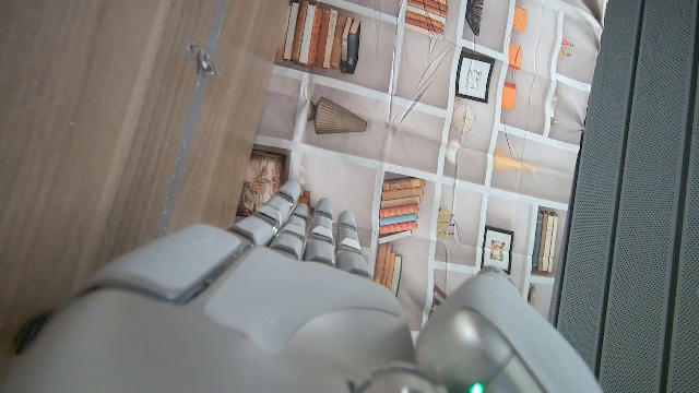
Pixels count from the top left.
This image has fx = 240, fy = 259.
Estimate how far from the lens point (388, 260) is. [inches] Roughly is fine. That's 23 inches.
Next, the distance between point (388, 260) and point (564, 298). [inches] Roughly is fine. Straight line: 49 inches.
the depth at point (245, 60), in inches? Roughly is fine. Roughly 14 inches from the viewpoint.
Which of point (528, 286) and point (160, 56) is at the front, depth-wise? Point (160, 56) is in front.
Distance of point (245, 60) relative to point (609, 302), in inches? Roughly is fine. 63 inches or so.
